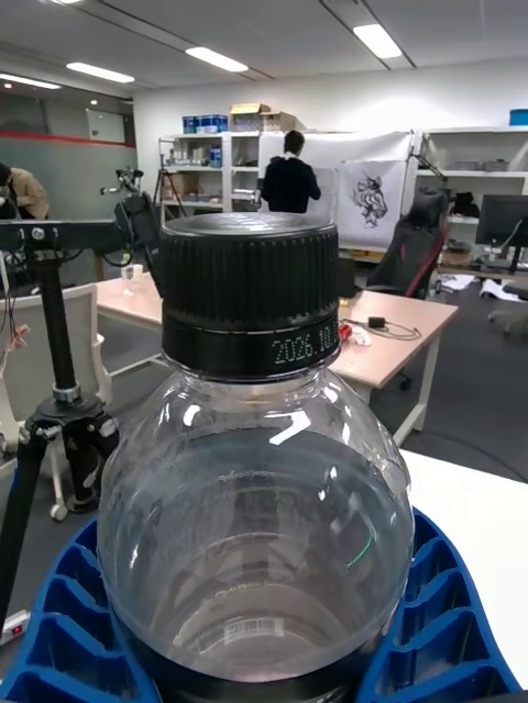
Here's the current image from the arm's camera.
**How far back from the lens is the spot at (x=21, y=248)? Measure in meters. No need to be exact. Answer in JSON.**
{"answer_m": 0.6}

**Is the spot at (x=370, y=357) in excess of 3.5 meters from the lens? Answer in JSON.**
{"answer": false}

**I'm wondering how far the spot at (x=75, y=33) is from the spot at (x=370, y=357). Measure in meters. No need to be exact. Answer in JSON.**
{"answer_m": 5.8}

**Between the spot at (x=162, y=33) and the spot at (x=507, y=360), how far is it? Measure in meters. No need to be exact. Answer in JSON.**
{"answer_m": 5.2}

**How much deeper does the spot at (x=507, y=360) sit in the image than the spot at (x=156, y=231)? Measure in meters. No need to be exact. Answer in JSON.**
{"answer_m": 2.7}

